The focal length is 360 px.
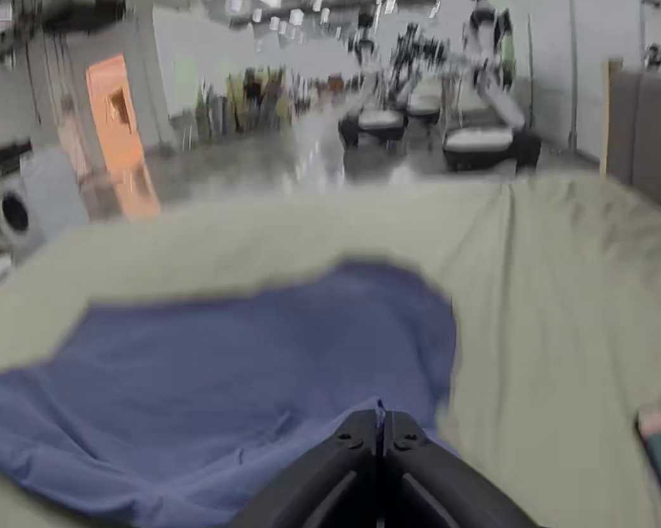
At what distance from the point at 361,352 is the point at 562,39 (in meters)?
3.639

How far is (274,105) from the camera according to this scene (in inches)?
285.75

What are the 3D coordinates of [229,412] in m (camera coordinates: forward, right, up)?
(0.338, -0.105, -0.147)

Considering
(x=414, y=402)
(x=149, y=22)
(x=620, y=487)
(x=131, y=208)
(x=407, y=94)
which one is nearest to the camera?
(x=620, y=487)

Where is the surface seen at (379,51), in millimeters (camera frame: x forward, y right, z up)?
(3466, 478, 2306)

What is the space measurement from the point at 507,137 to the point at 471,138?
0.851ft

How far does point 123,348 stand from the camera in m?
0.454

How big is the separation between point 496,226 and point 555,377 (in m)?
0.399

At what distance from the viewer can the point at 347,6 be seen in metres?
6.574

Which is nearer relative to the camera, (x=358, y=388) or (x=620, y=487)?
(x=620, y=487)

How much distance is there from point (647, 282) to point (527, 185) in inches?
20.28

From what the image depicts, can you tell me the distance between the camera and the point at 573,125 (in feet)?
8.630

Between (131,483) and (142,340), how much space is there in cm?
24.2

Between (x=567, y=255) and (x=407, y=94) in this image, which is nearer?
(x=567, y=255)

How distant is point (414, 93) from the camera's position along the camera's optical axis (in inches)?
188.10

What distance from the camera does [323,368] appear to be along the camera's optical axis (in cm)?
38.1

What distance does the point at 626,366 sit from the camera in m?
0.291

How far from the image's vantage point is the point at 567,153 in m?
2.840

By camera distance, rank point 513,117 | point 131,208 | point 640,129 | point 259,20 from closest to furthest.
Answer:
point 640,129
point 513,117
point 131,208
point 259,20

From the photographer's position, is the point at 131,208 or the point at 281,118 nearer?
the point at 131,208

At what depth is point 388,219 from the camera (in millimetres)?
752

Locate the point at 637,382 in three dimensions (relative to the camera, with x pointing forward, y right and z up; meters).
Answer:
(0.269, 0.314, -0.125)

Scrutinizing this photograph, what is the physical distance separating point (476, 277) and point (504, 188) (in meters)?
0.474
